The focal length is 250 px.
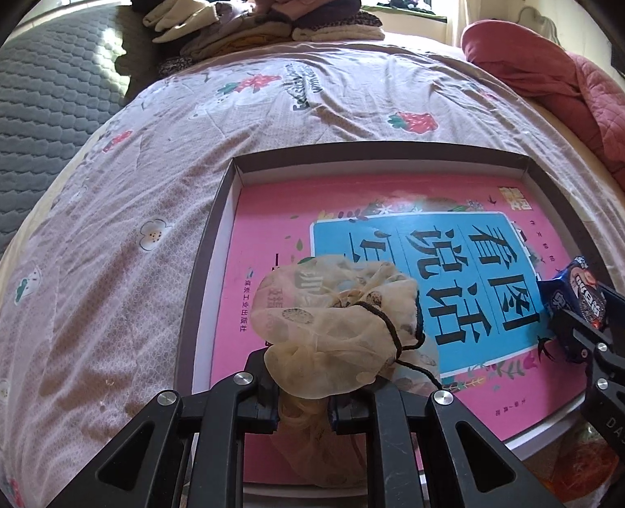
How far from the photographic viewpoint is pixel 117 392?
0.354 feet

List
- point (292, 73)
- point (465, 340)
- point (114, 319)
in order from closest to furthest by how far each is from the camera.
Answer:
point (465, 340)
point (114, 319)
point (292, 73)

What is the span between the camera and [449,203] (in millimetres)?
177

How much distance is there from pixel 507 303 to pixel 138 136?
0.50m

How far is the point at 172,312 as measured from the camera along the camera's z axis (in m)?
0.14

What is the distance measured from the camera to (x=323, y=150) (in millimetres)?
191

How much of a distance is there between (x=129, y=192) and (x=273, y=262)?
204mm

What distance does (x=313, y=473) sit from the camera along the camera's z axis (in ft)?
0.25

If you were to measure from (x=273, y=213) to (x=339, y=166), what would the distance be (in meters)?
0.07

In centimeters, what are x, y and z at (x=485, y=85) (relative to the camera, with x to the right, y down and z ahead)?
(38.8, -38.2, 36.4)

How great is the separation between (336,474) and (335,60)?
61.3 cm

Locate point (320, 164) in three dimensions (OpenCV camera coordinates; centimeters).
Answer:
(0.7, -7.3, 19.7)

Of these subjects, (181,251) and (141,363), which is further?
(181,251)

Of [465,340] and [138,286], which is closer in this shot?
[465,340]

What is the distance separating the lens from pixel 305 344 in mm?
74

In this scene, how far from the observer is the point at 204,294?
0.13 m

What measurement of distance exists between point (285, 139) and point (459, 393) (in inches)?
10.40

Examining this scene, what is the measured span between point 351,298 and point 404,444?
0.06 m

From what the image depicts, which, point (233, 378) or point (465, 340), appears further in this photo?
point (465, 340)

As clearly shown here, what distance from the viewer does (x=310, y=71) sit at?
379 mm

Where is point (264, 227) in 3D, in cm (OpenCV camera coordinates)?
(-3.4, -1.9, 17.6)

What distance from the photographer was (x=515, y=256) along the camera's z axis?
0.470 feet

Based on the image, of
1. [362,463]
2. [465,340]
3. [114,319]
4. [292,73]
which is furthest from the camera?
[292,73]
